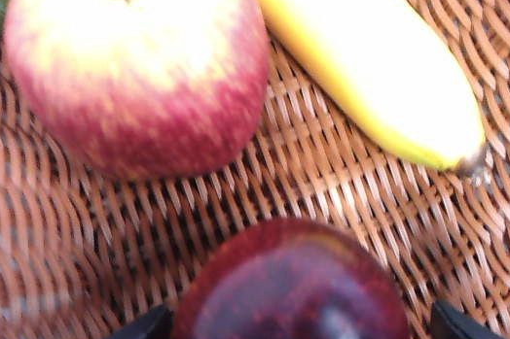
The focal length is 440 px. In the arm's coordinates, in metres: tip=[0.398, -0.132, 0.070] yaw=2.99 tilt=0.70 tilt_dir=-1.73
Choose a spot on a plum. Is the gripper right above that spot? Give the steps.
Plum: at (290, 330)
Going straight down, the gripper lands at: (305, 315)
Offset right in the image: about -0.003 m
Offset up in the image: about -0.007 m
Image right, in the arm's axes = (cos(yaw), sin(yaw)) = (cos(2.99), sin(2.99)) = (-0.989, 0.151)
Image up, in the arm's axes = (-sin(yaw), cos(yaw)) = (-0.151, -0.989)
Move = offset right * image right + offset up * image up = -0.003 * (-0.989, 0.151) + (-0.007) * (-0.151, -0.989) = (0.004, 0.006) m
Target = tip + move = (0.398, -0.132) + (0.004, 0.006) = (0.402, -0.126) m
Distance to move = sqrt(0.004^2 + 0.006^2) = 0.007 m
Lined up (within 0.02 m)? 0.007 < 0.02, so yes
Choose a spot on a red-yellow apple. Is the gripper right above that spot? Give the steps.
Red-yellow apple: at (134, 68)
Going straight down, the gripper lands at: (305, 315)
Offset right in the image: about -0.041 m
Offset up in the image: about 0.054 m
Image right, in the arm's axes = (cos(yaw), sin(yaw)) = (cos(2.99), sin(2.99)) = (-0.989, 0.151)
Image up, in the arm's axes = (-sin(yaw), cos(yaw)) = (-0.151, -0.989)
Move = offset right * image right + offset up * image up = -0.041 * (-0.989, 0.151) + 0.054 * (-0.151, -0.989) = (0.032, -0.060) m
Target = tip + move = (0.398, -0.132) + (0.032, -0.060) = (0.430, -0.192) m
Distance to move = sqrt(0.032^2 + (-0.060)^2) = 0.068 m
Lined up (within 0.02 m)? 0.068 >= 0.02, so no
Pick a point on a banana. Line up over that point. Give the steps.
Banana: at (373, 63)
Going straight down, the gripper lands at: (305, 315)
Offset right in the image: about 0.022 m
Offset up in the image: about 0.076 m
Image right, in the arm's axes = (cos(yaw), sin(yaw)) = (cos(2.99), sin(2.99)) = (-0.989, 0.151)
Image up, in the arm's axes = (-sin(yaw), cos(yaw)) = (-0.151, -0.989)
Move = offset right * image right + offset up * image up = 0.022 * (-0.989, 0.151) + 0.076 * (-0.151, -0.989) = (-0.033, -0.072) m
Target = tip + move = (0.398, -0.132) + (-0.033, -0.072) = (0.365, -0.204) m
Distance to move = sqrt((-0.033)^2 + (-0.072)^2) = 0.079 m
Lined up to begin with (within 0.02 m)? 0.079 >= 0.02, so no
